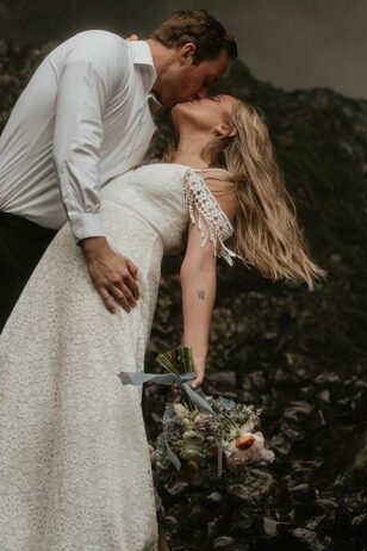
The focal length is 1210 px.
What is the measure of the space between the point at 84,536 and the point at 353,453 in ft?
7.95

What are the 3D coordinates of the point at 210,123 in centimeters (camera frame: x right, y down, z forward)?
(11, -61, 484)

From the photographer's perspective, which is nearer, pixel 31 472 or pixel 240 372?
pixel 31 472

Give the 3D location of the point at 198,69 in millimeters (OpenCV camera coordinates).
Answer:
(60, -804, 4714)

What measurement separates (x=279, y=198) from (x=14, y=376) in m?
1.28

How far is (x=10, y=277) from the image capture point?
15.4 ft

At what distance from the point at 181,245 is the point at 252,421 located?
751 mm

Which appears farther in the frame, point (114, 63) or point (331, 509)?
point (331, 509)

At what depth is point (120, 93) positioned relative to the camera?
452 cm

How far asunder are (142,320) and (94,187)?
54 cm

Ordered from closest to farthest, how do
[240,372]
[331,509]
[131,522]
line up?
[131,522] → [331,509] → [240,372]

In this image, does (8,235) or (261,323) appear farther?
(261,323)

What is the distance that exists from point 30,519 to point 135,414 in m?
0.52

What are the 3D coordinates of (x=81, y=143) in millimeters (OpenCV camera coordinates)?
(-358, -462, 4239)

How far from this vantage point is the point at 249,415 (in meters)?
4.43

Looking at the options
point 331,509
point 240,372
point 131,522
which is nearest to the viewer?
point 131,522

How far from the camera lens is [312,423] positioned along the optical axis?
7018 mm

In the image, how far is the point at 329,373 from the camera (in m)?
8.04

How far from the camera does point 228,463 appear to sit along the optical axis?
14.6 ft

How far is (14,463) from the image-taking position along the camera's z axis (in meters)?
4.41

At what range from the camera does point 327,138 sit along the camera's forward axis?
933cm

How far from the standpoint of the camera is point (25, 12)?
14.0m

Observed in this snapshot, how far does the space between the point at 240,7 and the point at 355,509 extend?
933 centimetres
